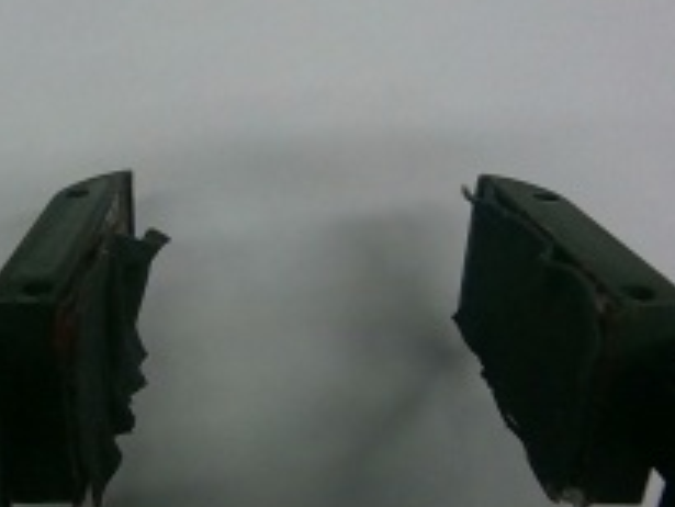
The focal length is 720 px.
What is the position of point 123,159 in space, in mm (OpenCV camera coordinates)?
(-37, -16, 120)

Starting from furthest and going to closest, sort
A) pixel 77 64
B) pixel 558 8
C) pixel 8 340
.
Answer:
1. pixel 558 8
2. pixel 77 64
3. pixel 8 340

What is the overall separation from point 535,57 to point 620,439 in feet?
0.293

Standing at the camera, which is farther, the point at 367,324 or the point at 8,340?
the point at 367,324

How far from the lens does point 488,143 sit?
13.3cm

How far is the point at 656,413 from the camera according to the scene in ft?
0.244

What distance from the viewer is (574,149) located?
0.134m

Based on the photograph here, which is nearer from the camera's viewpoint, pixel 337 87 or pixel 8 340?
pixel 8 340

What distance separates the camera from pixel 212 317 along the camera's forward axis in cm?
11.4

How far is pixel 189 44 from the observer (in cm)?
13.3

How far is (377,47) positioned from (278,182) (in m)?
0.037

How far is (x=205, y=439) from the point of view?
0.107 meters

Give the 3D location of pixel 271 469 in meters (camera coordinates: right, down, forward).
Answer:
(-0.010, 0.032, 0.106)

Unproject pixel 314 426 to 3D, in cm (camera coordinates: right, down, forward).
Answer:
(-0.4, 2.6, 11.0)

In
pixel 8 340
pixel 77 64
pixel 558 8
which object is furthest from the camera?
pixel 558 8

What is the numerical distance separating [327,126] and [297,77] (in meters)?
0.012

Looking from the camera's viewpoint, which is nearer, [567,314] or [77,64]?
[567,314]

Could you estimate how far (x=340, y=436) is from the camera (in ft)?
0.362

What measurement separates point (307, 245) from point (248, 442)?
1.31 inches

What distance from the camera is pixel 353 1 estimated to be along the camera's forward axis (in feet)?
0.471

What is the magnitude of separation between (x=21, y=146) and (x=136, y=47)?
0.098ft

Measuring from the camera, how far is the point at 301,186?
124 mm

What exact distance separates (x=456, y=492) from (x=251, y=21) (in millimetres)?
92
